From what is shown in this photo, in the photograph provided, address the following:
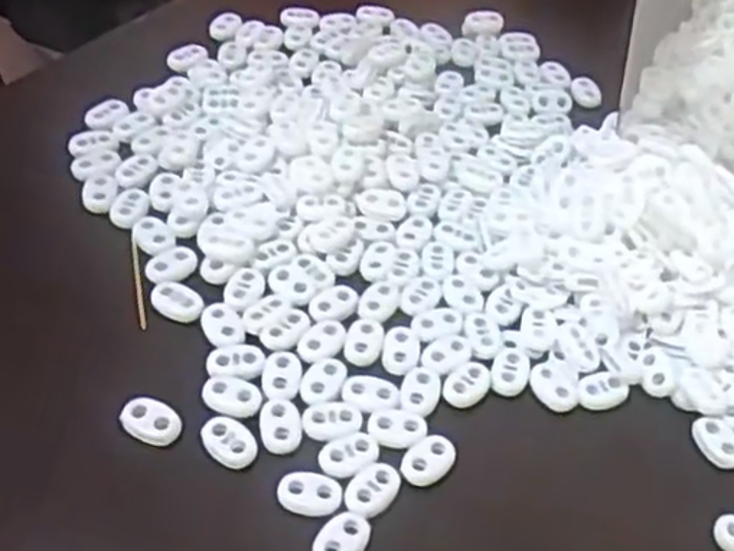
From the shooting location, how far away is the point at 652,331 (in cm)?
38.4

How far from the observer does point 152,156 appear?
44.3 centimetres

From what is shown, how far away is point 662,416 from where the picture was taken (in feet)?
1.199

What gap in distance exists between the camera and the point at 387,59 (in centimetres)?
50.5

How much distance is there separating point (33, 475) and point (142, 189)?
0.333m

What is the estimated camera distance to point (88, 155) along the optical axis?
43.9cm

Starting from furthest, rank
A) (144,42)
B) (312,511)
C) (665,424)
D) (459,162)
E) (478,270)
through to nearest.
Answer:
(144,42) > (459,162) > (478,270) > (665,424) > (312,511)

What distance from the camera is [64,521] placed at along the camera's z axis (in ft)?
2.252

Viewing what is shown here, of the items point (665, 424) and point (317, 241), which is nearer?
point (665, 424)

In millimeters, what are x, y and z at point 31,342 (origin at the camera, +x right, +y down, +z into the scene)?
(-235, 47, 655)

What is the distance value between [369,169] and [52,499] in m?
0.399

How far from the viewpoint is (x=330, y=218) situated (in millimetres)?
416

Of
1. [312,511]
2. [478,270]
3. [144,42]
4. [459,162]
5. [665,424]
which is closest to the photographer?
[312,511]

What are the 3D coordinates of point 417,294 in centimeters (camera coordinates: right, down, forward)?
(2.2, 0.8, 39.6)

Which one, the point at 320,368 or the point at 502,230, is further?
the point at 502,230

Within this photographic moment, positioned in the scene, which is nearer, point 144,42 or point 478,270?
point 478,270

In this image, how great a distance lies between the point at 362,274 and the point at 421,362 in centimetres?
5.2

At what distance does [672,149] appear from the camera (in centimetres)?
42.8

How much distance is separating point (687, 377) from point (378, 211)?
153 millimetres

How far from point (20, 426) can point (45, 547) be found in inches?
3.71

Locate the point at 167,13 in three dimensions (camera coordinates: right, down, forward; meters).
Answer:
(-0.113, -0.149, 0.531)

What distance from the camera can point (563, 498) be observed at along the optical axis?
13.32 inches
